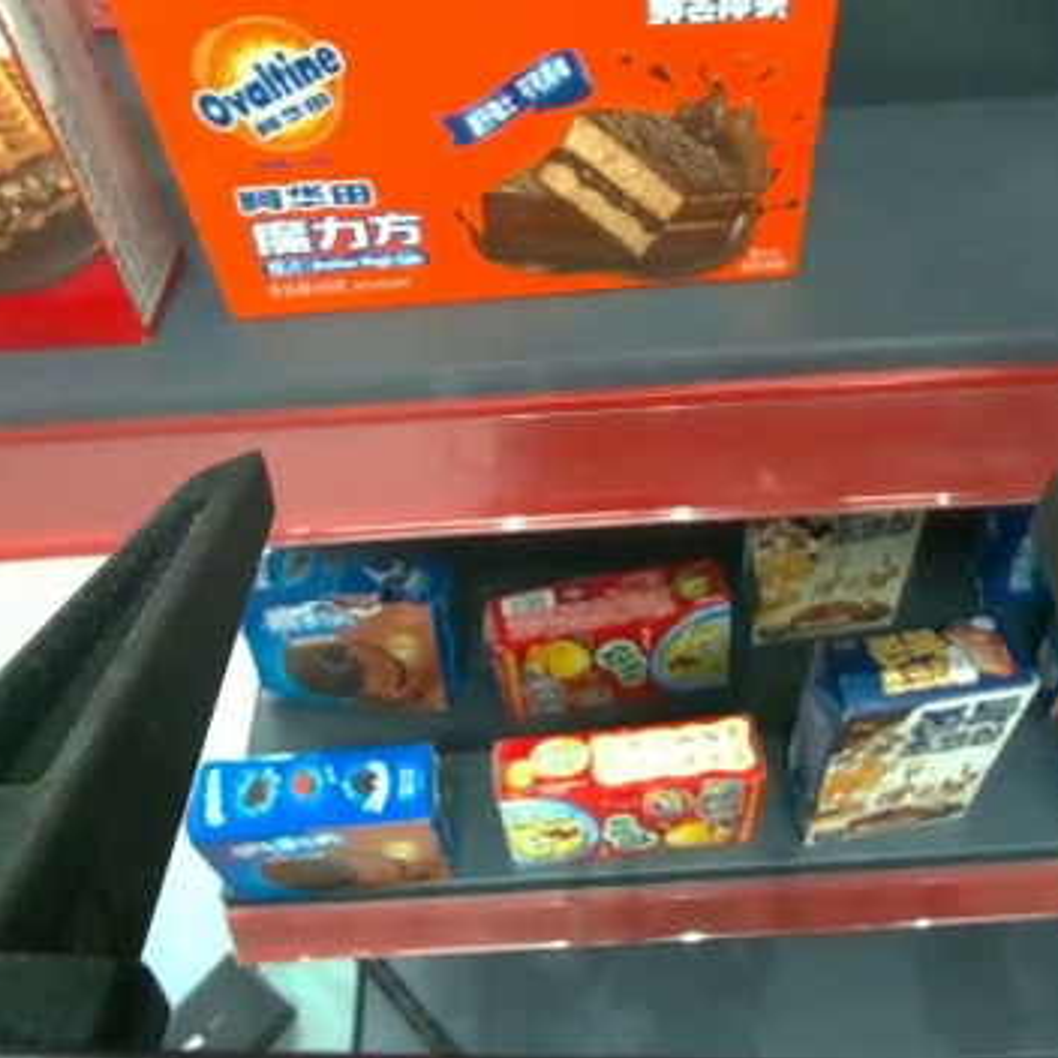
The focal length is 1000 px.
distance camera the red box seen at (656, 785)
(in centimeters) roughly 55.6 cm
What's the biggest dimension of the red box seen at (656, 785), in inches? roughly 5.9 in
